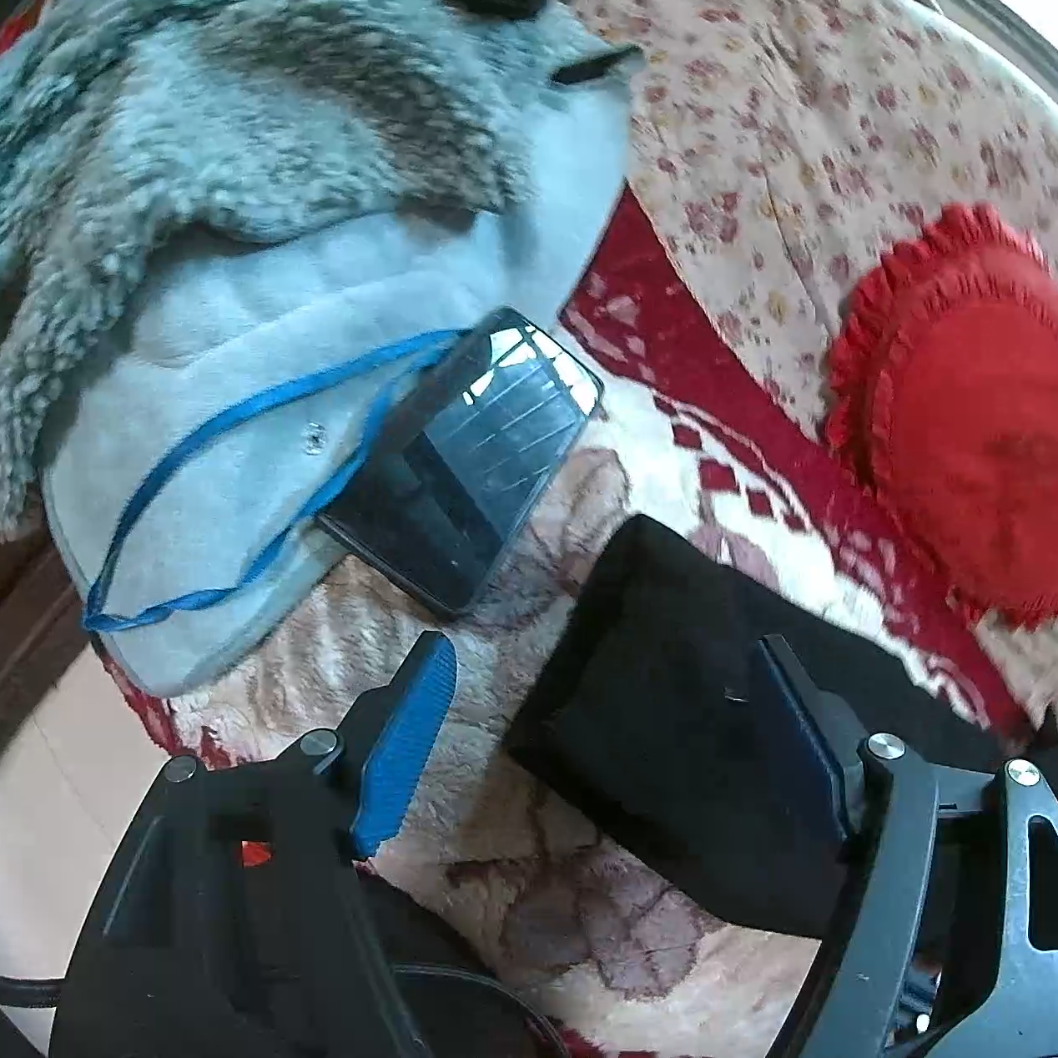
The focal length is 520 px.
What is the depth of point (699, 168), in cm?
44.8
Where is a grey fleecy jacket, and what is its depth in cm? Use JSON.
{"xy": [233, 183], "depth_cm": 11.0}
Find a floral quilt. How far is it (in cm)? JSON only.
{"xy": [775, 141], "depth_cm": 42.4}
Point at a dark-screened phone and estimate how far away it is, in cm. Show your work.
Position in the image: (475, 466)
Endpoints: (395, 406), (535, 505)
Apparent size = √((535 − 395)² + (505 − 406)²) = 171 px
Actual size ≈ 7.8 cm
Depth = focal length × actual size / apparent size = 520 × 7.8 / 171 = 23.7 cm
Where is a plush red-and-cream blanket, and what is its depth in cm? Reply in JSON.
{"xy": [575, 917], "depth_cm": 16.3}
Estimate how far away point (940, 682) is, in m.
0.31
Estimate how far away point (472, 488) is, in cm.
22.1
